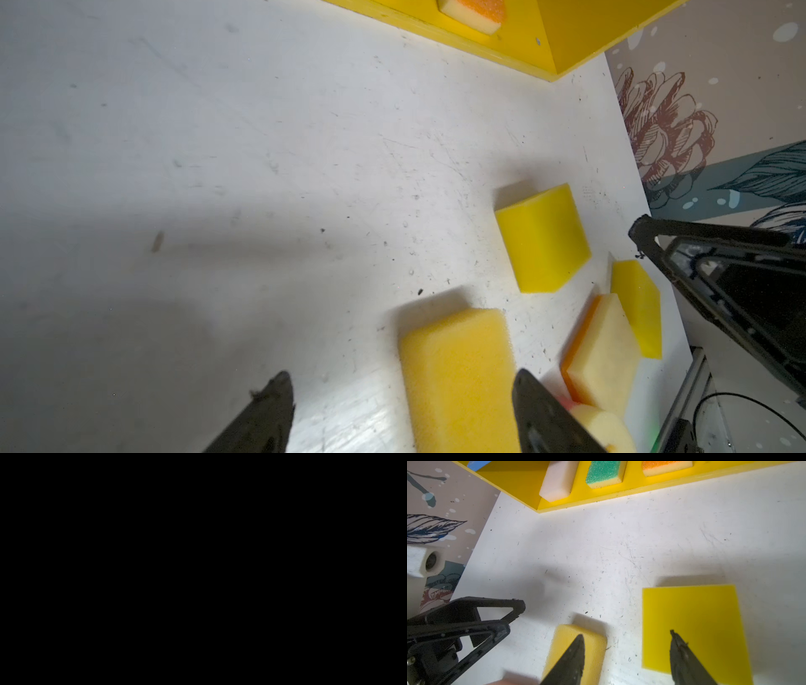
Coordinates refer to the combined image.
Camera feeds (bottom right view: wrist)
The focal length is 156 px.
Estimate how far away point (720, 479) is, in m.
0.196
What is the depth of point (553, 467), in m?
0.347
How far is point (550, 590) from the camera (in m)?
0.282
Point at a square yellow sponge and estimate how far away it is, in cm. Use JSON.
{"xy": [706, 607], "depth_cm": 13.3}
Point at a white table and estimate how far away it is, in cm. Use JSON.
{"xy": [718, 524], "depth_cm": 18.1}
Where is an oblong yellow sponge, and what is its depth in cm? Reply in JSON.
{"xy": [596, 641], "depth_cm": 18.2}
